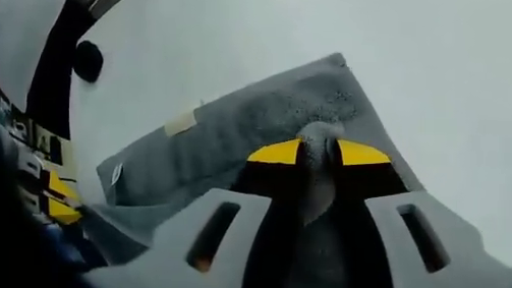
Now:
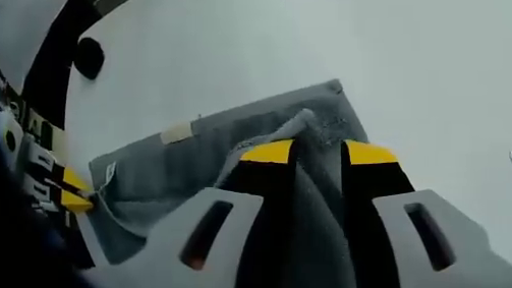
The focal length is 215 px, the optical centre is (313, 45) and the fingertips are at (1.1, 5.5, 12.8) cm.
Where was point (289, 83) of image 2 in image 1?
[290, 61]
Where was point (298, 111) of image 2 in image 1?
[302, 87]
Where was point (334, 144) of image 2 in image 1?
[340, 119]
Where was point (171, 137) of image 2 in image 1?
[175, 129]
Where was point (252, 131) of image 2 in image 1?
[258, 112]
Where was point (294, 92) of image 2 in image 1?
[297, 68]
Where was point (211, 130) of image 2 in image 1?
[215, 116]
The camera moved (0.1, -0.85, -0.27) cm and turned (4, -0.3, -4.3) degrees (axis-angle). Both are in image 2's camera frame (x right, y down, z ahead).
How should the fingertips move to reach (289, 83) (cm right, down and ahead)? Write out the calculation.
In image 1: (290, 61)
Lens distortion: small
Corrected for the turn = (290, 61) rotated by (-4, 0.3, 4.3) degrees = (289, 74)
Parallax in y = 74 − 83 = -9 px, too small to triangulate
Depth ≈ 19.1 cm
Right of the camera = (x − centre x) × depth / focal length = (289 − 313) × 19.1 / 215 = -2.1 cm
Down from the camera = (y − centre y) × depth / focal length = (83 − 45) × 19.1 / 215 = 3.4 cm
Offset = (right, down, depth) − fingertips = (-2.1, 3.4, 19.1) − (1.1, 5.5, 12.8) = (-3.2, -2.1, 6.3) cm
Between the fingers? no
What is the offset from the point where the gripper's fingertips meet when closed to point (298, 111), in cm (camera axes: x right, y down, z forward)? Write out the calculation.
In image 1: (302, 87)
Lens distortion: small
Corrected for the turn = (302, 87) rotated by (-4, 0.3, 4.3) degrees = (299, 102)
Parallax in y = 102 − 111 = -9 px, too small to triangulate
Depth ≈ 17.6 cm
Right of the camera = (x − centre x) × depth / focal length = (298 − 313) × 17.6 / 215 = -1.2 cm
Down from the camera = (y − centre y) × depth / focal length = (111 − 45) × 17.6 / 215 = 5.4 cm
Offset = (right, down, depth) − fingertips = (-1.2, 5.4, 17.6) − (1.1, 5.5, 12.8) = (-2.3, -0.1, 4.8) cm
Between the fingers? no
